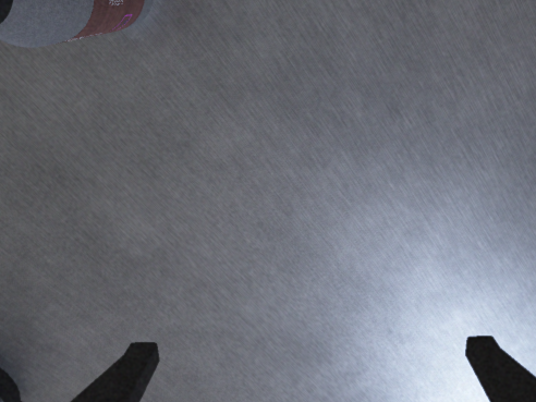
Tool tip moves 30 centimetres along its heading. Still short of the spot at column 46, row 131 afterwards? No.
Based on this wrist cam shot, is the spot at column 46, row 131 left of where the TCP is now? Yes.
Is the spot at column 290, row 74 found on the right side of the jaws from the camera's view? No.
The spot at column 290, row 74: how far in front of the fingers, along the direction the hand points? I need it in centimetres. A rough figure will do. ~15 centimetres.
